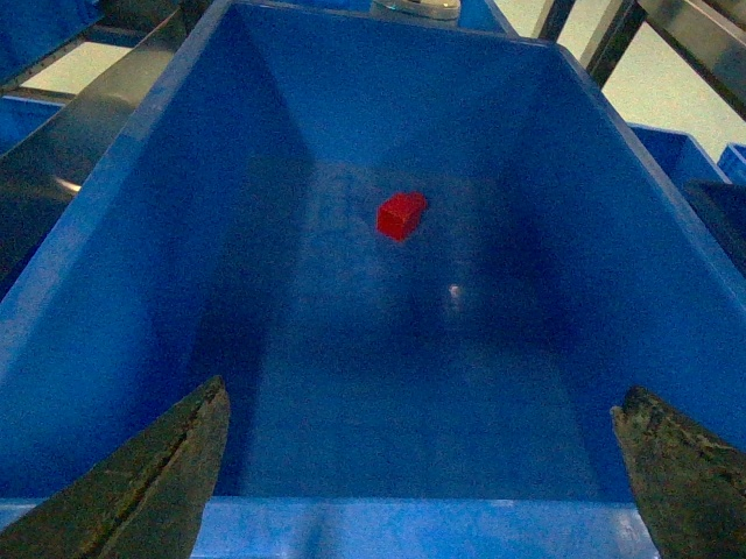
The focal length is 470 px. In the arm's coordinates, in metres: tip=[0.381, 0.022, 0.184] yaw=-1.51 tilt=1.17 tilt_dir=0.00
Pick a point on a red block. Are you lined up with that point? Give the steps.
Red block: at (402, 214)
Where the gripper would land if it went straight down: (347, 549)
Error right in the image ≈ 0.041 m
Error up in the image ≈ 0.306 m
Image right, in the arm's axes = (cos(yaw), sin(yaw)) = (cos(-1.51), sin(-1.51)) = (0.061, -0.998)
Image up, in the arm's axes = (-sin(yaw), cos(yaw)) = (0.998, 0.061)
Move = error right × image right + error up × image up = 0.041 × (0.061, -0.998) + 0.306 × (0.998, 0.061) = (0.308, -0.022) m
Goal = tip + move = (0.381, 0.022) + (0.308, -0.022) = (0.689, 0.000) m
Distance to move = √(0.308² + (-0.022)²) = 0.309 m
Lined up (within 0.02 m)? 0.309 ≥ 0.02, so no
